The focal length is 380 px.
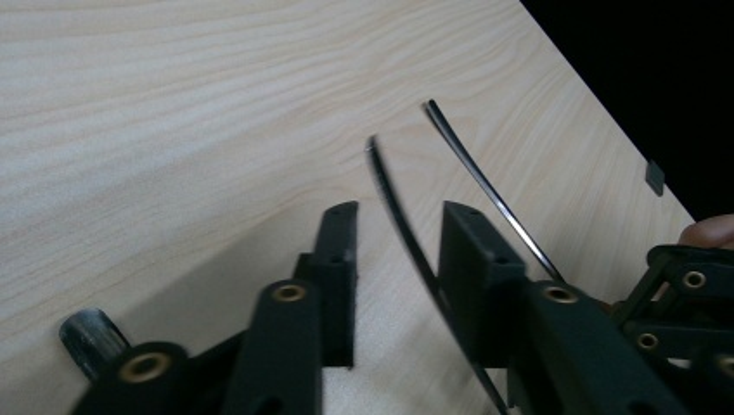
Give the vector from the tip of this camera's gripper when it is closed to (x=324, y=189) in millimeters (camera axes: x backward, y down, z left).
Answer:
(-36, -15, 26)

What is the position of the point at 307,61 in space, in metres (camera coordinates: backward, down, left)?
(-0.174, -0.068, 0.028)

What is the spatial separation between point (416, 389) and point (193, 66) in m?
0.145

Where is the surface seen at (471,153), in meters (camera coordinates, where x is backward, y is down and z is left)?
(-0.214, -0.031, -0.060)

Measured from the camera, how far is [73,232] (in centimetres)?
9.9

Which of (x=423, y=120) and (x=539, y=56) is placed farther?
(x=539, y=56)

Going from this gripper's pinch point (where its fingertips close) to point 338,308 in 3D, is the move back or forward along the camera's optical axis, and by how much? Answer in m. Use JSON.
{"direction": "back", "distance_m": 0.038}

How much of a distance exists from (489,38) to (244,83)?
0.721 feet

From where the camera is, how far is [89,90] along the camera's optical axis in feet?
0.382

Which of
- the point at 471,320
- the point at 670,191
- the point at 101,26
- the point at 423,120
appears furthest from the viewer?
the point at 670,191

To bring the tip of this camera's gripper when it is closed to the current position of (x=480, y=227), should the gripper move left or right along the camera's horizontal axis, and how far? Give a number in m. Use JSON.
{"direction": "right", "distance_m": 0.017}

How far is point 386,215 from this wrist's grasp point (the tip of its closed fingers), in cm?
4.7

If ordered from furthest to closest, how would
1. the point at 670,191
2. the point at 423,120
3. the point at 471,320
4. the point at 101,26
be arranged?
the point at 670,191 → the point at 423,120 → the point at 101,26 → the point at 471,320

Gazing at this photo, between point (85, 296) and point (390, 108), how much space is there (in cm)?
14.8

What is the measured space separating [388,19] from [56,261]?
0.206 meters

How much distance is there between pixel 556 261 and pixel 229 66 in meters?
0.196

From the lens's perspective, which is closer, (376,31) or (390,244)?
(390,244)

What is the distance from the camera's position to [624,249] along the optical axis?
26.2cm

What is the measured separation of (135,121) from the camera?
0.120 m

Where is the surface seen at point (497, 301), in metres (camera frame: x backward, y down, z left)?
(-0.075, 0.019, -0.026)

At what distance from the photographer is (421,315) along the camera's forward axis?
14.9 cm

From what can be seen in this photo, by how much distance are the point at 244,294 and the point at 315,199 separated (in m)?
0.045

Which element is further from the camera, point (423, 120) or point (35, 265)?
point (423, 120)

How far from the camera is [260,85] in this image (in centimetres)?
15.4

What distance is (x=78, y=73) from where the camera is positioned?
4.61 inches

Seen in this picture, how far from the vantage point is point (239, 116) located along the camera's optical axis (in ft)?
0.466

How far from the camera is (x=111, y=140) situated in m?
0.114
